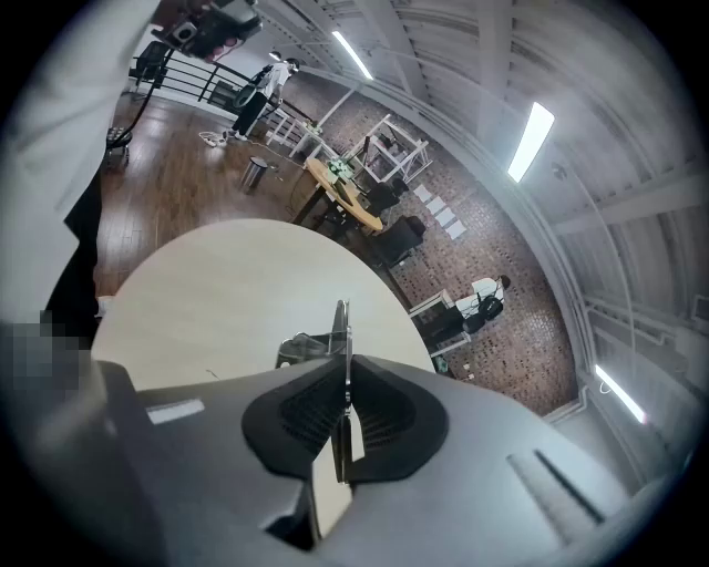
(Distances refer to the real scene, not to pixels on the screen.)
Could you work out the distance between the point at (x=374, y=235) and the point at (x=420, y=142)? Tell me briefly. Looks like 137 cm.
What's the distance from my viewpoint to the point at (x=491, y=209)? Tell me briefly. Around 182 cm.
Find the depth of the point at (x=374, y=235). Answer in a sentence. The point at (x=374, y=235) sits about 216 cm away.
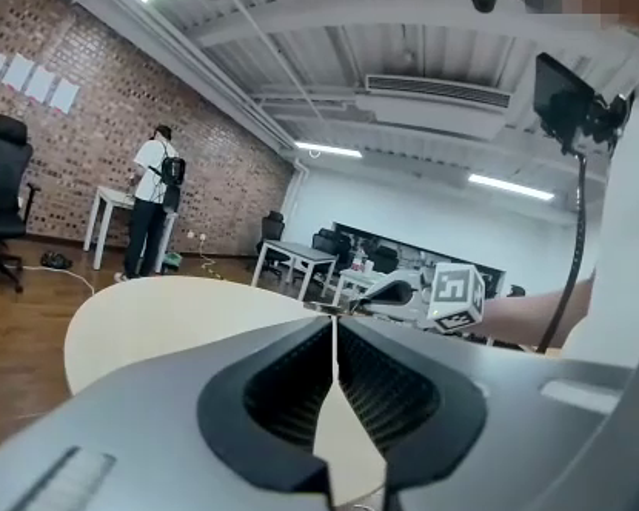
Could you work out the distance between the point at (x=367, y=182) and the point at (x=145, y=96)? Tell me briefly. Looks like 311 cm.
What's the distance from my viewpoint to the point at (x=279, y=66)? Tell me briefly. Around 187 cm.
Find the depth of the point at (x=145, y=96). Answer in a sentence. The point at (x=145, y=96) sits about 172 cm away.
